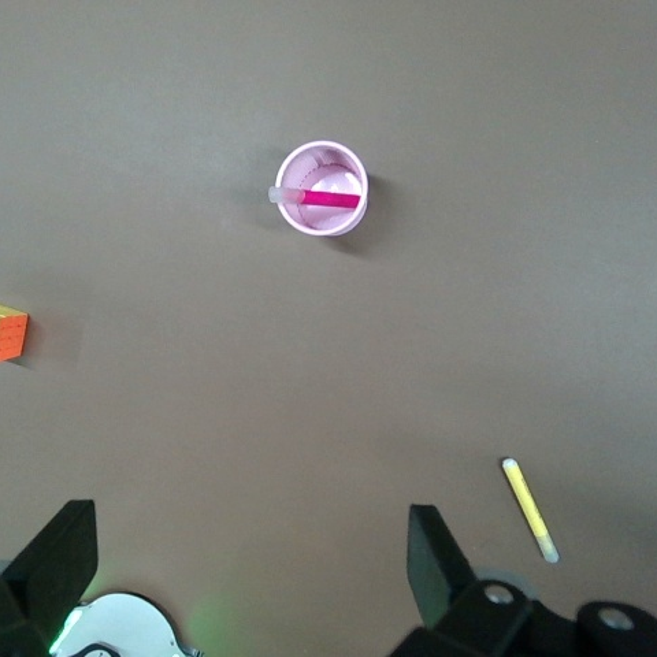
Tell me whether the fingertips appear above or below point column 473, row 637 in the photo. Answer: Above.
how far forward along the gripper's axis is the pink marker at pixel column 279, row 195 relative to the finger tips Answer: 36.7 cm.
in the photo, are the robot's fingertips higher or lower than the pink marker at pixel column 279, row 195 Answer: Lower.
